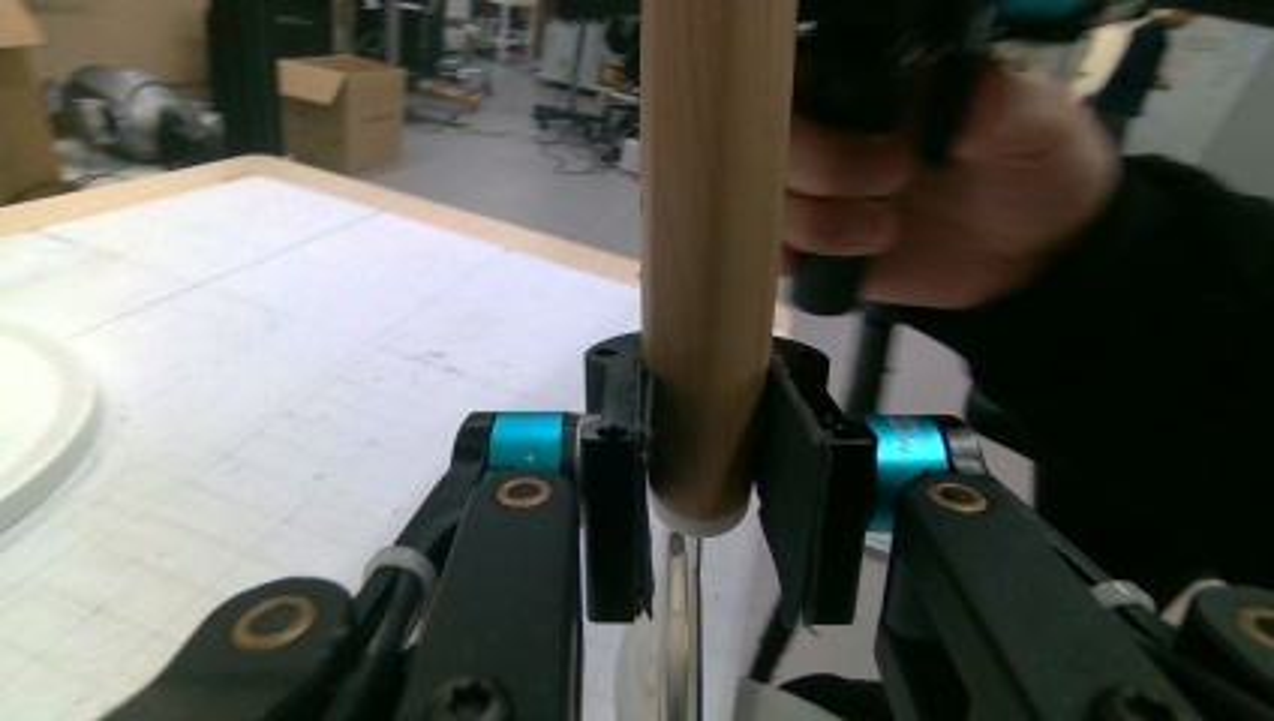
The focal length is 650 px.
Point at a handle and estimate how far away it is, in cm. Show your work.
Pixel: (713, 253)
Edge pixels: (644, 261), (779, 261)
Span in pixels = 779 - 644 = 135 px
Real span ≈ 1.6 cm
Depth = focal length × real span / span in pixels = 650 × 1.6 / 135 = 7.7 cm
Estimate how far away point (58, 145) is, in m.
1.988
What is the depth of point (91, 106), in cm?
200.8
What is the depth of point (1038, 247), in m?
0.197
